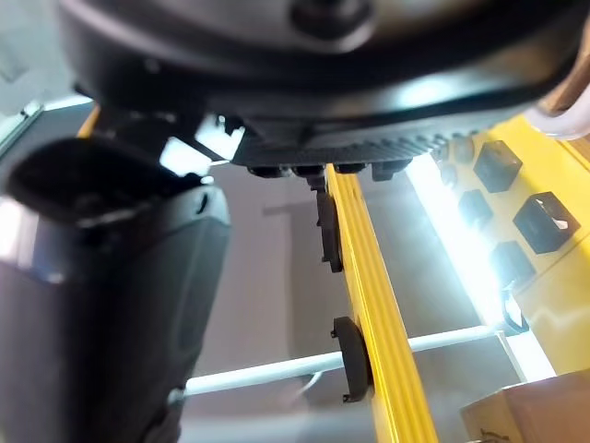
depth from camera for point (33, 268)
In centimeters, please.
3.7 centimeters.
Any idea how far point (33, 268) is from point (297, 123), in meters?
0.052 meters.
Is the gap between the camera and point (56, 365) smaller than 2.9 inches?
Yes.
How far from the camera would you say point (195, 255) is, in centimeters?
6.5 centimeters.
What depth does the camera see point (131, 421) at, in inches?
2.2 inches.
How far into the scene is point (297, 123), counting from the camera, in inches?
2.4 inches.
